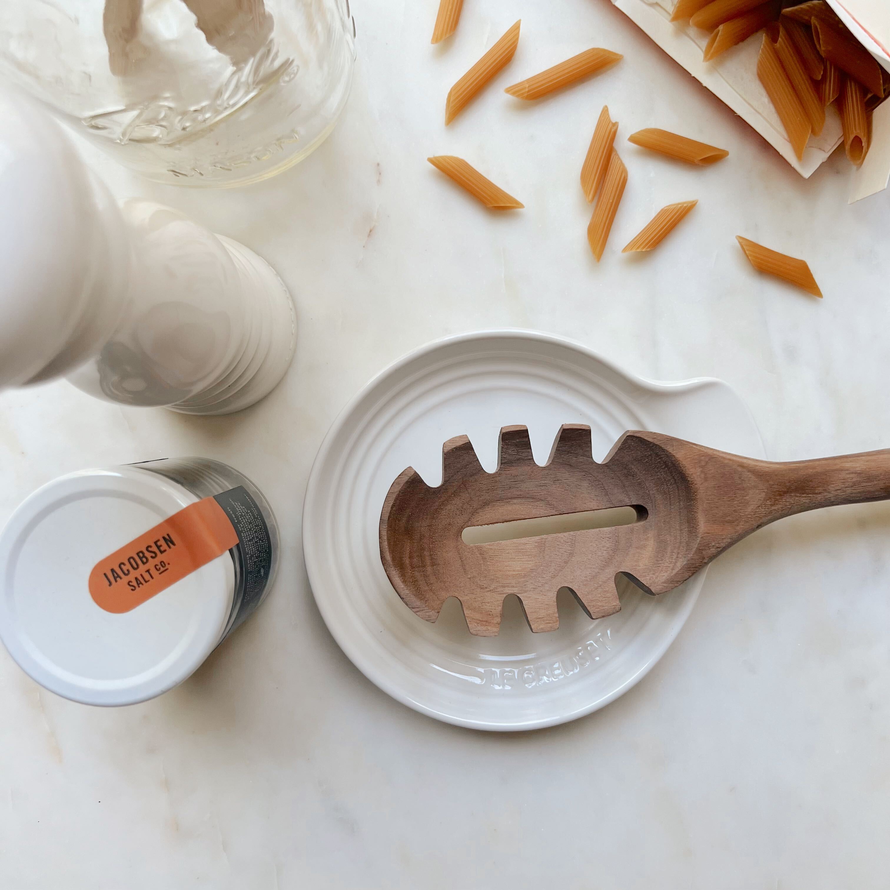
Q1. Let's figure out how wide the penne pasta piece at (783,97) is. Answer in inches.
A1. 0.3 in.

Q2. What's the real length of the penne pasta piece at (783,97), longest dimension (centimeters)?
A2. 4.0 cm.

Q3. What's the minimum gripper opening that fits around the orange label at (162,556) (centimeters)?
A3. 1.5 cm.

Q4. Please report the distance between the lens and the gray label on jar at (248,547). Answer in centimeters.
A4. 25.7 cm.

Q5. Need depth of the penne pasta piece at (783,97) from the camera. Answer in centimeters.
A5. 28.3 cm.

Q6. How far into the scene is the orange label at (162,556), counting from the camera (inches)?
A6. 9.0 in.

